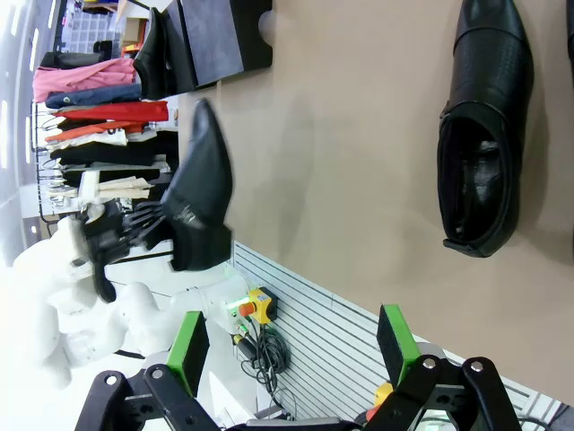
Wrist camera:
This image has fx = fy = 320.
Which is the more faraway one, pixel (169, 136) or pixel (57, 306)? Reply in plain English. Pixel (169, 136), by depth.
Range to pixel (257, 13)? Give it in millimetres. Reply in plain English. The depth is 510 millimetres.
Estimate how far from the lens pixel (493, 332) is. Give it in millimetres. Reply in plain English. Estimated at 300 millimetres.
Tell me the distance from the viewpoint to pixel (198, 184). Give it in millimetres. Reply in plain English. I'd say 452 millimetres.
